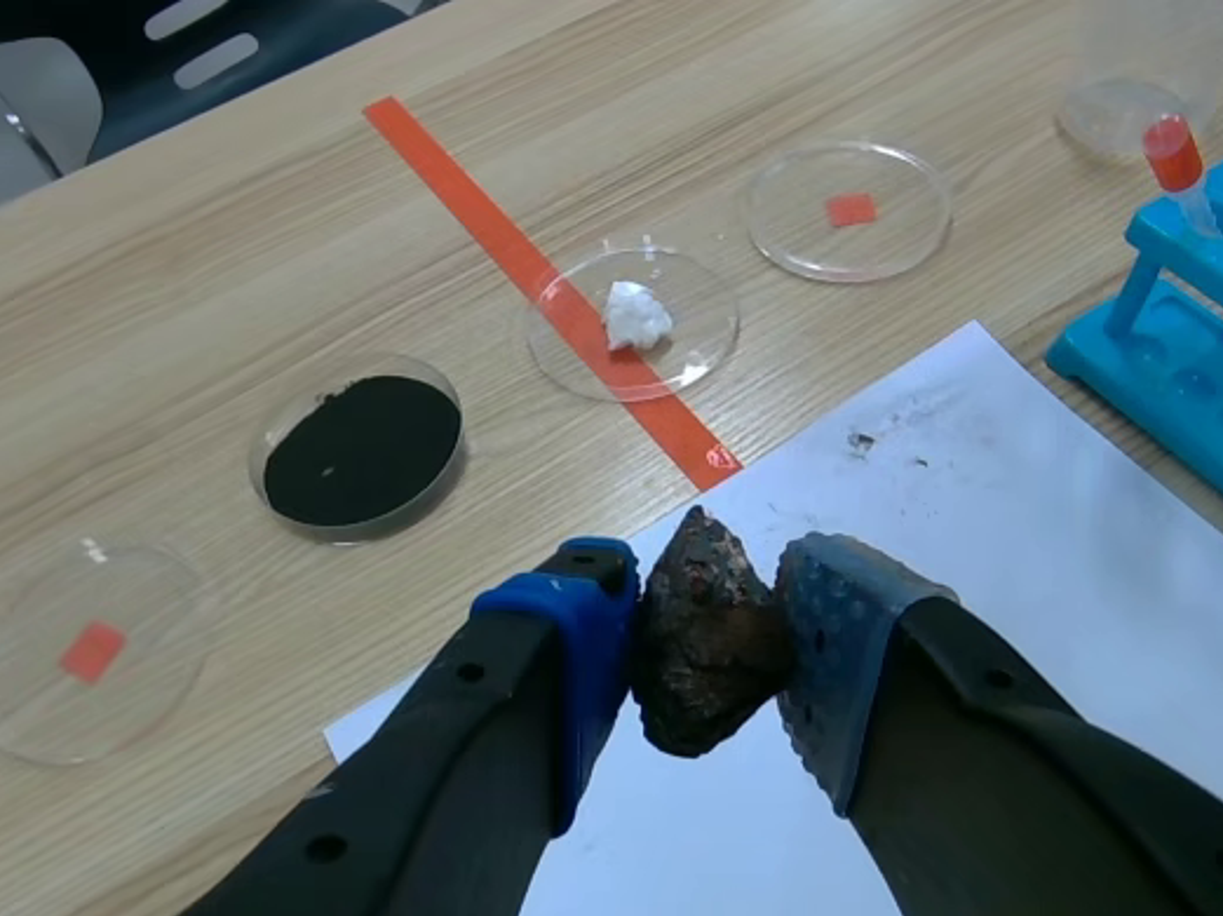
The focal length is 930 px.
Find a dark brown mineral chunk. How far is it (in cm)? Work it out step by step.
Position in the image: (712, 628)
Endpoints: (634, 691), (760, 578)
Span in the image = sqrt((760 - 634)**2 + (691 - 578)**2) = 169 px
Physical span ~ 2.7 cm
Depth = focal length * physical span / span in the image = 930 * 2.7 / 169 = 14.9 cm
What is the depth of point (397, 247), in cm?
44.0
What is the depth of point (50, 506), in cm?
38.0
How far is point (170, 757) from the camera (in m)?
0.318
